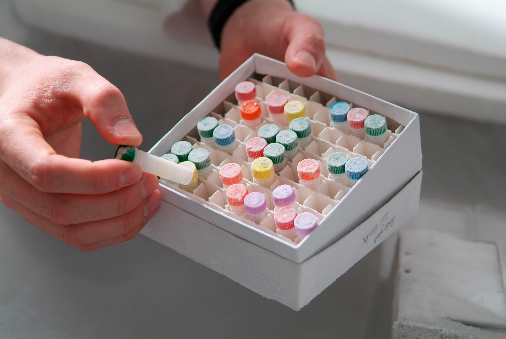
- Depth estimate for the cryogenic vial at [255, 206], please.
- I'd say 36.9 centimetres.
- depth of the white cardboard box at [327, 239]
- 36.2 centimetres or so.
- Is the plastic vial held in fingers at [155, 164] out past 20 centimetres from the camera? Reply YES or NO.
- YES
